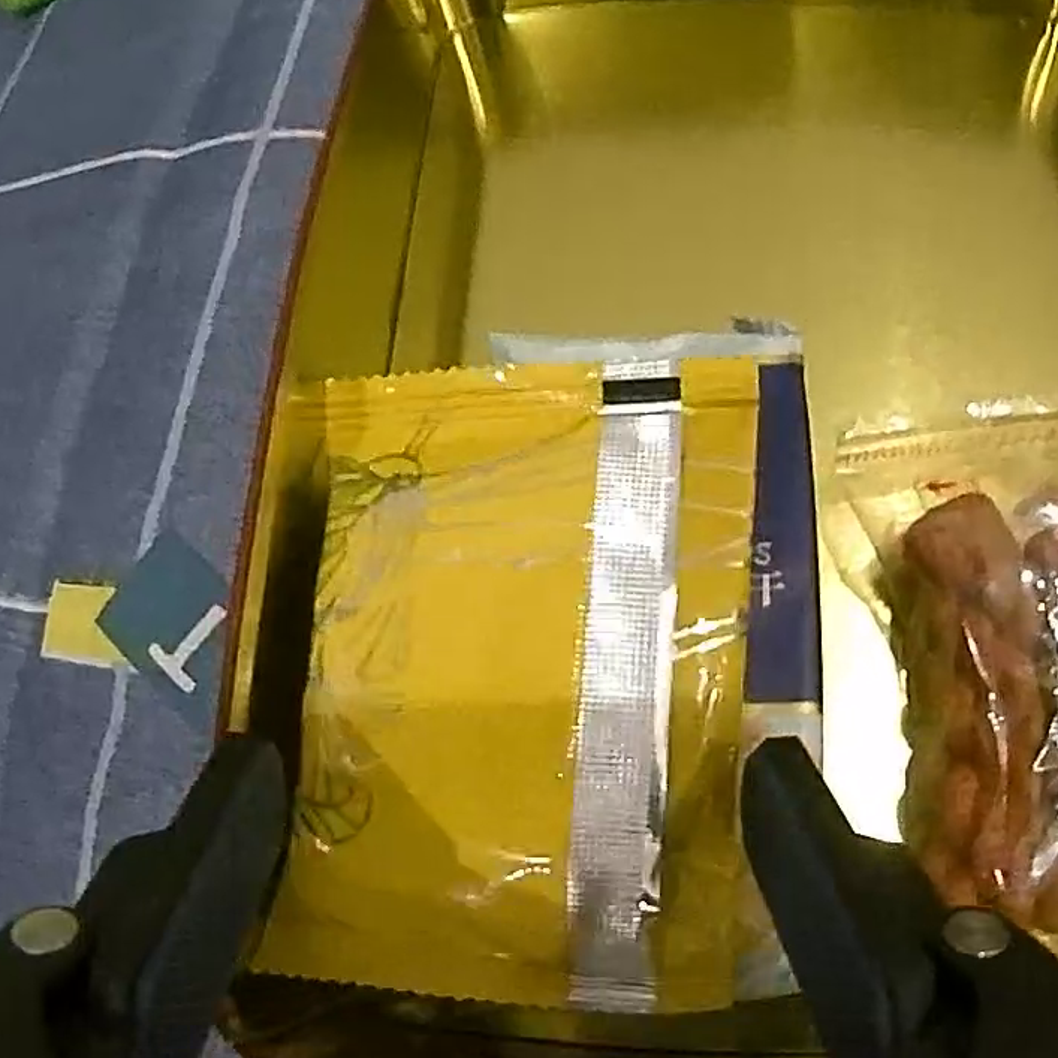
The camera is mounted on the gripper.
The true width of the yellow snack packet is 2.5 in.
Of the gold tin tray and the yellow snack packet, nearest the camera position is the yellow snack packet.
